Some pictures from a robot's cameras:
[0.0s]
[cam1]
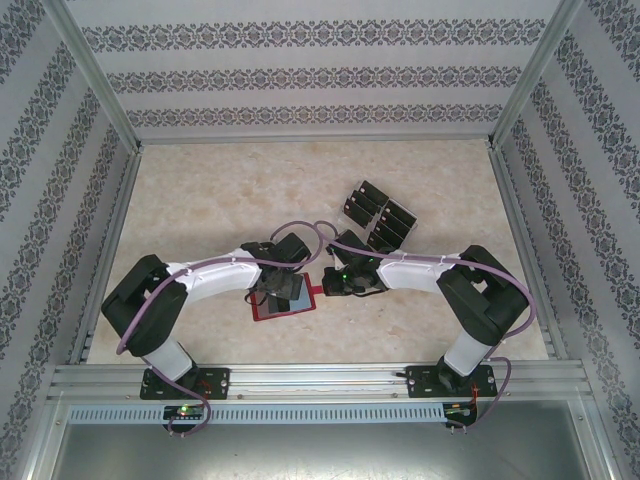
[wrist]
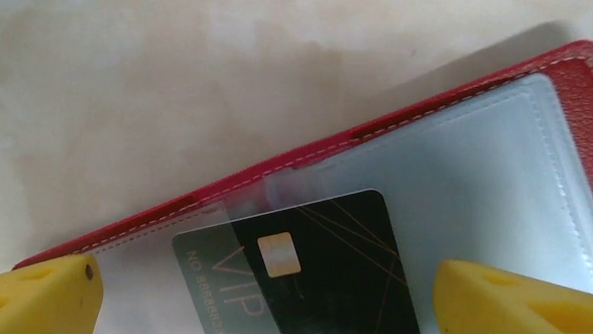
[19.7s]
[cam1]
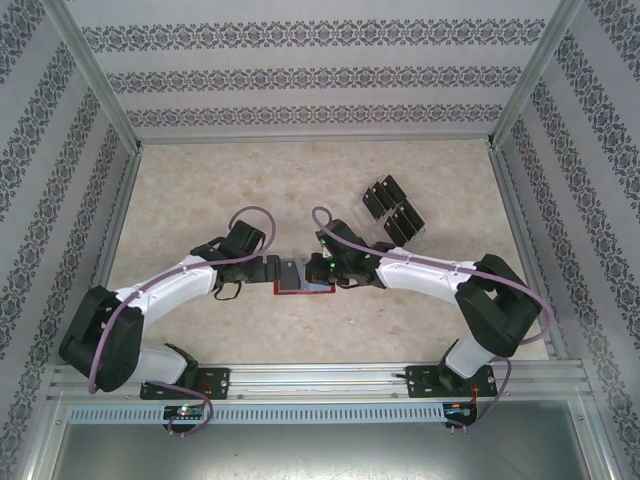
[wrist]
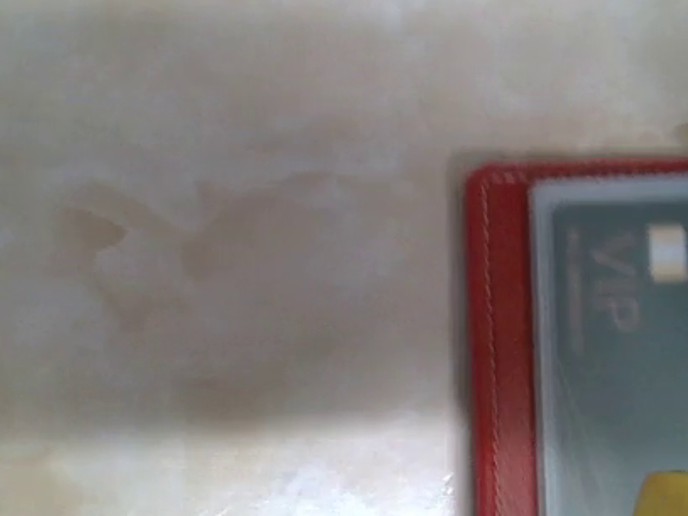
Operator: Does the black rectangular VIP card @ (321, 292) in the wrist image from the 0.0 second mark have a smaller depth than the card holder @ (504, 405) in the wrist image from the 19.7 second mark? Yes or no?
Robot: Yes.
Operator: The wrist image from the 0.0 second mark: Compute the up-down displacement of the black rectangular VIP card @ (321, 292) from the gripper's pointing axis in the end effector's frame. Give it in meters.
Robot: 0.010 meters down.
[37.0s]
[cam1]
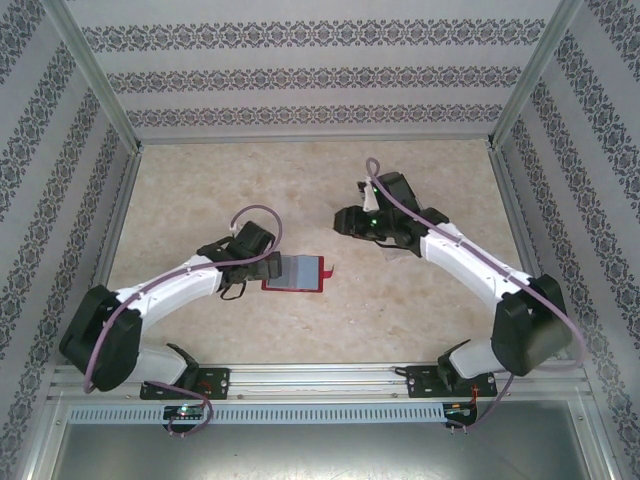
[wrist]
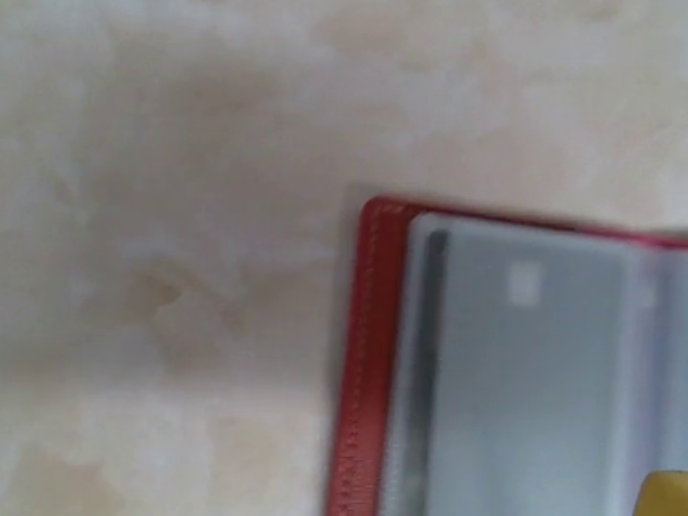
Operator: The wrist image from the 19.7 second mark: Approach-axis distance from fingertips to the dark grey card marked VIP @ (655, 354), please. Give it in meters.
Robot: 0.048 meters.
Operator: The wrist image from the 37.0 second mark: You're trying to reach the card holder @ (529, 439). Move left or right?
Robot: Right.
